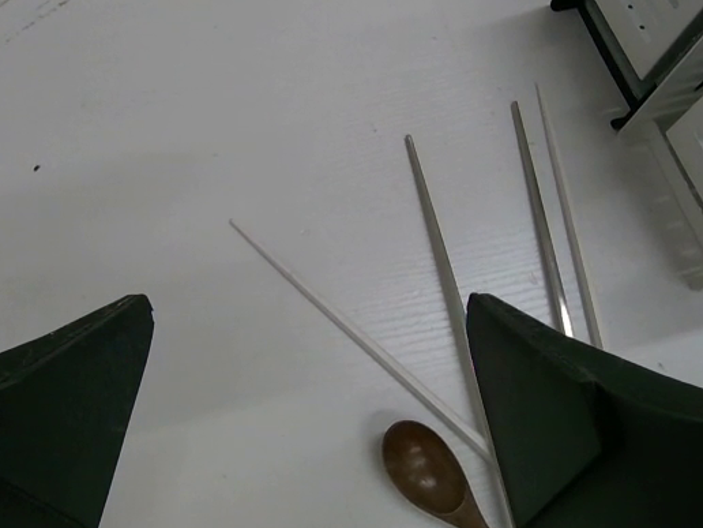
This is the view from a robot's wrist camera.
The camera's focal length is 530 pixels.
The distance from the camera to the spot at (x=613, y=229) comes out to 32.2 cm.
The range from the camera to the spot at (x=207, y=213) is 31.4 cm.
The range from the camera to the spot at (x=190, y=83) is 34.4 cm.
